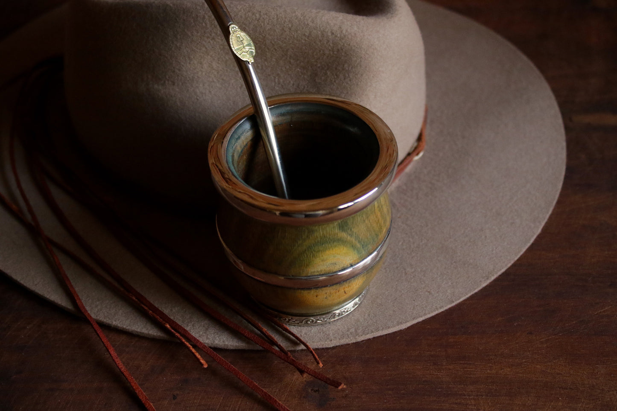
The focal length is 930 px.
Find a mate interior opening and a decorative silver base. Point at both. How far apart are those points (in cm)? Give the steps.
Mate interior opening: at (306, 150), depth ≈ 42.4 cm
Decorative silver base: at (318, 316), depth ≈ 41.5 cm
Offset in the image plane ≈ 7.5 cm
Depth offset = 42.4 - 41.5 = 0.9 cm
Straight-line distance = sqrt(offset in the image plane^2 + depth offset^2) = sqrt(7.5^2 + 0.9^2) = 7.6 cm
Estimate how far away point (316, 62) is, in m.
0.44
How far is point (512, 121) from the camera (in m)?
0.52
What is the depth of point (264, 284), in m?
0.39
